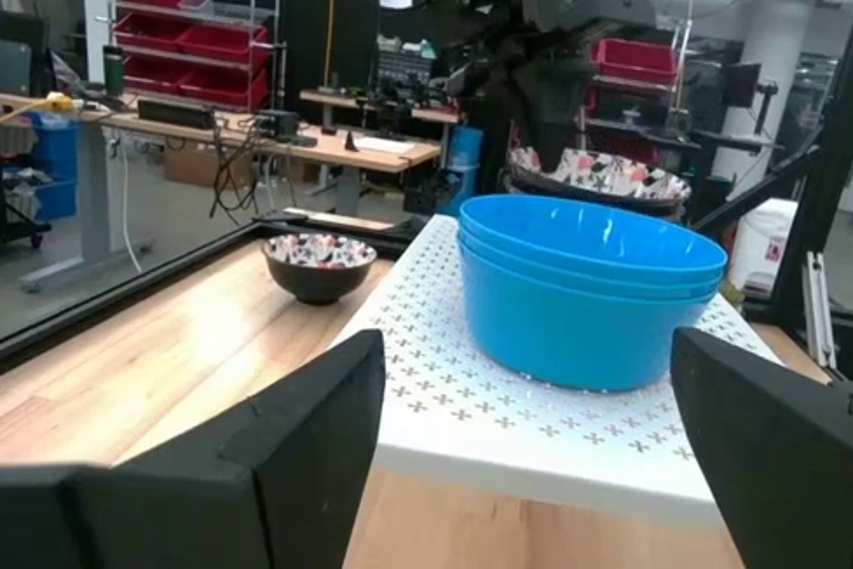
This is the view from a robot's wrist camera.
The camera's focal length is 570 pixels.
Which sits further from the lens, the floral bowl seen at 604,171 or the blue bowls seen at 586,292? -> floral bowl
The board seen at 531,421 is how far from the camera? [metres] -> 0.210
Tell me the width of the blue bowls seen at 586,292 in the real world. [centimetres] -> 9.8
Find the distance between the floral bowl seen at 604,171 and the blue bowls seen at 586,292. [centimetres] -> 23.5
